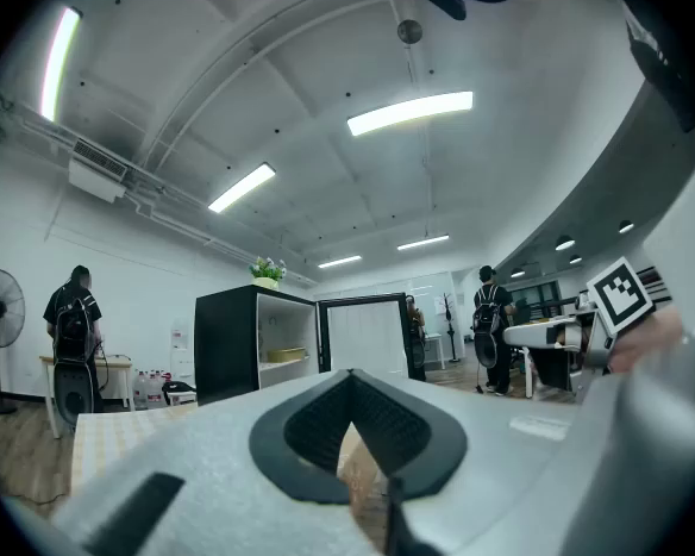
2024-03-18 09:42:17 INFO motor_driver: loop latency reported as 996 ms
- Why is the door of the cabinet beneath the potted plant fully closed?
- It is not closed; it is open.
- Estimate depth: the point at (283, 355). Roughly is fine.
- approximately 0.6 meters
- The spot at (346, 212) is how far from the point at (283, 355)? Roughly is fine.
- approximately 4.0 meters
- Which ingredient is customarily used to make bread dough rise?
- Yeast
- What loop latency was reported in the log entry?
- 996 ms
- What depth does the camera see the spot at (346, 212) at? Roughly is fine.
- approximately 4.2 meters
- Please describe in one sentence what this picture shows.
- The picture shows a wide-angle view from a gripper of a bright indoor workspace, with a black-and-white cabinet standing open, a potted plant on top of it, and several people in the background.
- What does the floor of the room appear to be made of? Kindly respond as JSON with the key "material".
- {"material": "wood or wood-look planks"}
